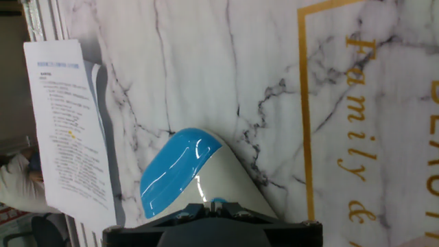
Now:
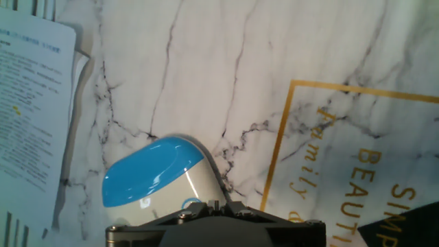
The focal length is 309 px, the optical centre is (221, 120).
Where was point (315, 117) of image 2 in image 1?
[346, 53]
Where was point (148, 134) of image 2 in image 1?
[168, 131]
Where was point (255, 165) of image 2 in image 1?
[284, 143]
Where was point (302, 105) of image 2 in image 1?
[323, 41]
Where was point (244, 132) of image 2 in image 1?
[260, 103]
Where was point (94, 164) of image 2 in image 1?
[135, 174]
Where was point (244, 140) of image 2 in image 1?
[263, 114]
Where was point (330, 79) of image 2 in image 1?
out of view
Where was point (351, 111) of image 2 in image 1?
[398, 25]
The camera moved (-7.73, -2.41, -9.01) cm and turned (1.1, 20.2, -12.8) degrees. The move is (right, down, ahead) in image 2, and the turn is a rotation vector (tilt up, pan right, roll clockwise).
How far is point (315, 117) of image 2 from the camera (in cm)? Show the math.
Same point in image 1: (346, 53)
Lens distortion: small
Corrected for the turn = (346, 53) rotated by (-1.1, -20.2, 12.8) degrees = (241, 80)
Shift in x = 241 - 315 = -74 px
Pixels from centre = 241 - 221 = 20 px
Depth = (focal length * move right - pixels from centre * move ahead) / shift = (309 * (-7.73) - 20 * (-9.01)) / (-74) = (-2388.57 - (-180.2)) / (-74) = -2208.37 / (-74) = 29.8 cm
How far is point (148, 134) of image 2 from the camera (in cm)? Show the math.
Same point in image 1: (168, 131)
Lens distortion: small
Corrected for the turn = (168, 131) rotated by (-1.1, -20.2, 12.8) degrees = (42, 112)
Shift in x = 42 - 148 = -106 px
Pixels from centre = 42 - 221 = -179 px
Depth = (focal length * move right - pixels from centre * move ahead) / shift = (309 * (-7.73) - (-179) * (-9.01)) / (-106) = (-2388.57 - 1612.79) / (-106) = -4001.36 / (-106) = 37.7 cm
